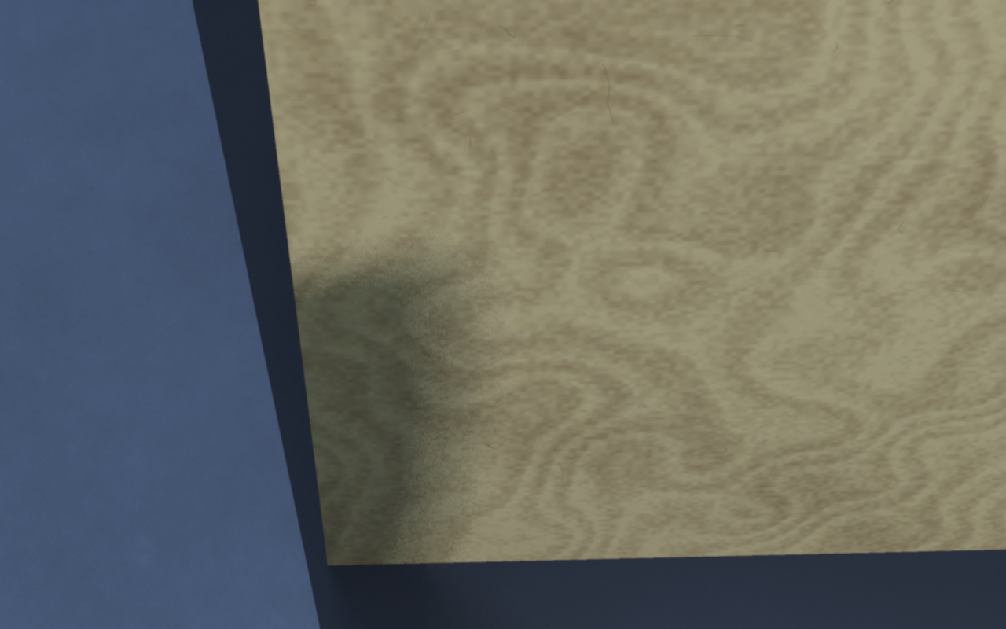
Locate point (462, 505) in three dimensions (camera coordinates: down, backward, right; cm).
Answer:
(3.9, -37.2, -0.8)

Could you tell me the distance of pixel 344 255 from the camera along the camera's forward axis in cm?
29.5

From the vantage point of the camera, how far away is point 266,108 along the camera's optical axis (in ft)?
1.509

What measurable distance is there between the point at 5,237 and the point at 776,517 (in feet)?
0.634

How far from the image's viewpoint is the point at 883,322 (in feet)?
1.046

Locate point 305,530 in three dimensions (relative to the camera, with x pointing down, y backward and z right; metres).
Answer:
(0.047, -0.398, -0.043)

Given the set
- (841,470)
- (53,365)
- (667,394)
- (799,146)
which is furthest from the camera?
(53,365)

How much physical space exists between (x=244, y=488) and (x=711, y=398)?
11.7cm

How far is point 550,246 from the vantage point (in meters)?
0.295

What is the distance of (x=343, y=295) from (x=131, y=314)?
0.136 m

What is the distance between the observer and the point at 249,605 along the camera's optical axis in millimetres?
388

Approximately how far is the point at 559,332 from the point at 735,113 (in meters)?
0.064

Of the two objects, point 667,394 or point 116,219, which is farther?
point 116,219

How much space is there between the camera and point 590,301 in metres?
0.309

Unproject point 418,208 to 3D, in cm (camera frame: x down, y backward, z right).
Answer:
(-1.6, -28.5, -1.3)

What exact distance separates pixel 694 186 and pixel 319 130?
5.9cm

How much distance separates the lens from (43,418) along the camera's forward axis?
1.349 ft

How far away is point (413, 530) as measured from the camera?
38.1 centimetres

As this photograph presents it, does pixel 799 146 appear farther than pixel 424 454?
No

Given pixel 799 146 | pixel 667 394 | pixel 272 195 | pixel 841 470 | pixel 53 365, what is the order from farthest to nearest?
pixel 272 195 > pixel 53 365 > pixel 841 470 > pixel 667 394 > pixel 799 146

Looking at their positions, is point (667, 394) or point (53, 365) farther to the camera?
point (53, 365)

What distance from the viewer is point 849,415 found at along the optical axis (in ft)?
1.137

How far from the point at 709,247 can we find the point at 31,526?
0.177 meters
